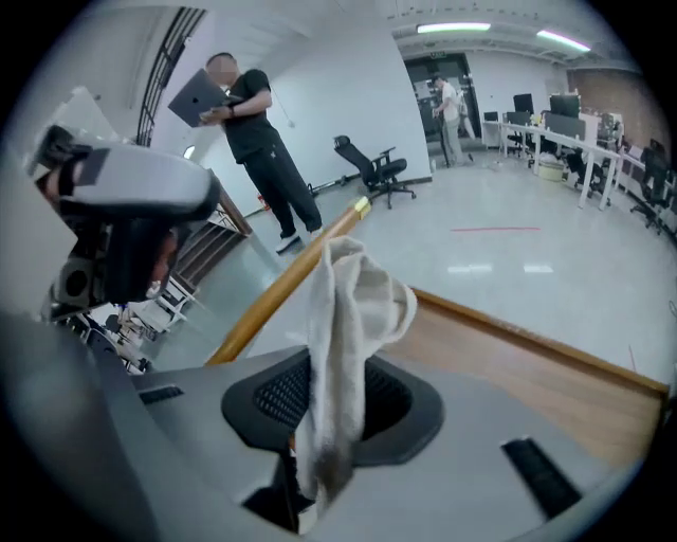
is the camera less than 1.1 m away from the office chair at (377, 168) Answer: No
Say which is more distant from the camera: the spot at pixel (278, 248) or the spot at pixel (357, 231). Answer: The spot at pixel (357, 231)
Tell me which of the spot at pixel (300, 129) and the spot at pixel (412, 240) is more distant from the lens. Answer: The spot at pixel (300, 129)
Which one is closer up, the spot at pixel (225, 272) or the spot at pixel (477, 299)? Answer: The spot at pixel (477, 299)
